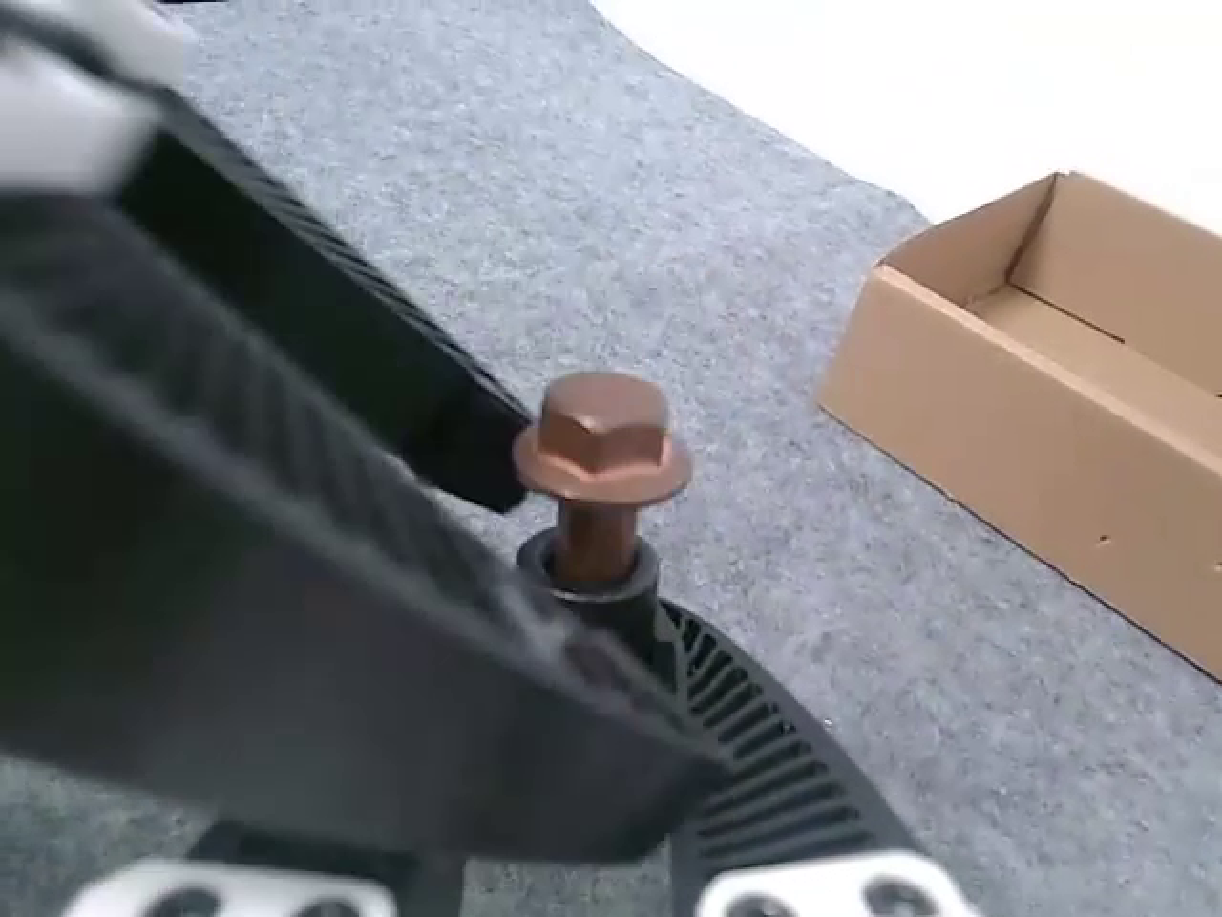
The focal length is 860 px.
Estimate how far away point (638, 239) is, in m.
0.43
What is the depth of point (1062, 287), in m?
0.44
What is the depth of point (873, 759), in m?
0.25
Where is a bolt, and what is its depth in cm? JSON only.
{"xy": [600, 449], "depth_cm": 9.1}
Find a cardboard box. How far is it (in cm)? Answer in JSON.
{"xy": [1028, 358], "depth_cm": 28.9}
